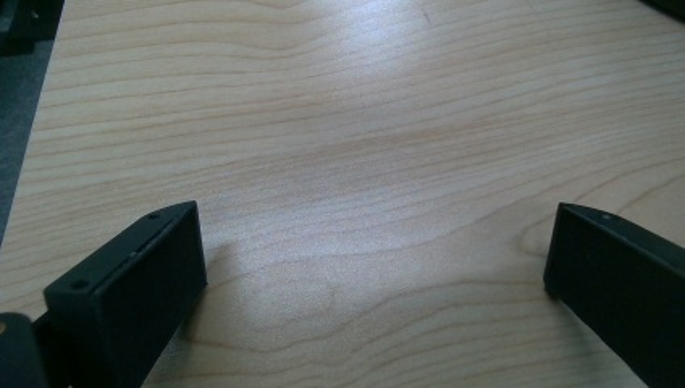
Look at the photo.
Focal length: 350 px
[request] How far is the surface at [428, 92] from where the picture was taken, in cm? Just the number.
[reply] 12.8
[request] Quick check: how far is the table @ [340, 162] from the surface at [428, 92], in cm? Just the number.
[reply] 4.4
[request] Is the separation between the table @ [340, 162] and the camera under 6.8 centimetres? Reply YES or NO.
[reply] NO
